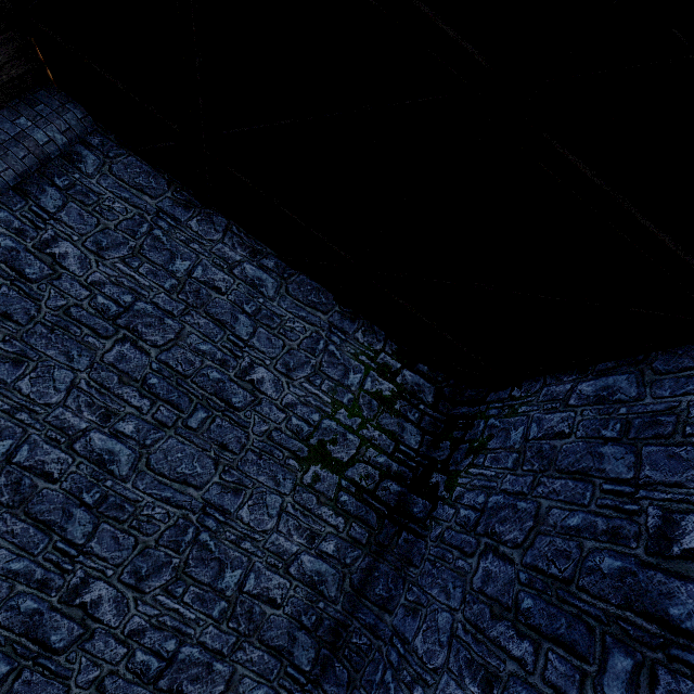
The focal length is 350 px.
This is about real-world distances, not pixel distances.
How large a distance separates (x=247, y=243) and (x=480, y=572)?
19.6ft

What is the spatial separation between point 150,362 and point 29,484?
81.1 inches

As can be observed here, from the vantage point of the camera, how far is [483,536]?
13.7ft

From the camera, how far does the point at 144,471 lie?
493cm

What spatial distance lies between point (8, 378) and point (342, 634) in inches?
231

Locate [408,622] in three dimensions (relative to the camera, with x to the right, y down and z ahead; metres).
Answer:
(0.77, 3.46, 4.36)

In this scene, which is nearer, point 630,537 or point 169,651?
point 630,537

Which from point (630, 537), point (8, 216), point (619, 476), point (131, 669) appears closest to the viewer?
point (630, 537)

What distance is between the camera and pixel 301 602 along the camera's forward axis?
16.8 feet

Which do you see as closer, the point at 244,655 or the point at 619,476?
the point at 619,476

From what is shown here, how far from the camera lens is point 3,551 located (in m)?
4.27

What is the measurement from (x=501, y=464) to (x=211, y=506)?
4143mm

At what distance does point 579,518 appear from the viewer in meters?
3.31

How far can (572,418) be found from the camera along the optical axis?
4.13 m

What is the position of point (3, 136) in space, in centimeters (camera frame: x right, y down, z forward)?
(-508, -312, 514)

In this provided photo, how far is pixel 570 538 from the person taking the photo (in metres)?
3.26

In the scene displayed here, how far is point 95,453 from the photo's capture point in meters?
4.80

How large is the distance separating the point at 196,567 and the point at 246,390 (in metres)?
2.54

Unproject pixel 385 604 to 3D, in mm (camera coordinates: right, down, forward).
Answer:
(546, 3656, 4926)

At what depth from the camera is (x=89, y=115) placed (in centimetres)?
573

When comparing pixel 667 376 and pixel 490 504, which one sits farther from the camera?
pixel 490 504

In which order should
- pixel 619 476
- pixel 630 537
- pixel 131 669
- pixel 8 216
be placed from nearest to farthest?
pixel 630 537
pixel 619 476
pixel 131 669
pixel 8 216

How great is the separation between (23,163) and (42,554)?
5.57m
